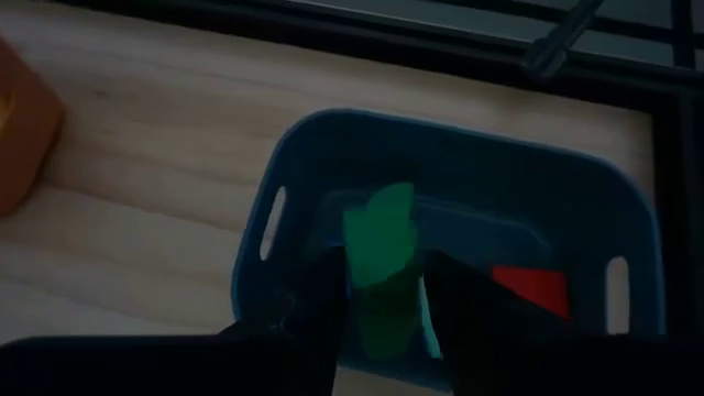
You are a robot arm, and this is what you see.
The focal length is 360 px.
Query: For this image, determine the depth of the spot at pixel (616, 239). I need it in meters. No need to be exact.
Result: 0.15
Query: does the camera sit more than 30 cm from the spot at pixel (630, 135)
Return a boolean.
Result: False
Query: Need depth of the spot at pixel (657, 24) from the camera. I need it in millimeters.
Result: 236
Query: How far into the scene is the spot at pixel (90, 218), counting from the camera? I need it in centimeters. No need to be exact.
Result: 20
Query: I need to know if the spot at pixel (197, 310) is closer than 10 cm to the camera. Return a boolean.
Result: False
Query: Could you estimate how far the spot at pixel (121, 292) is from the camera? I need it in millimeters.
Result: 190
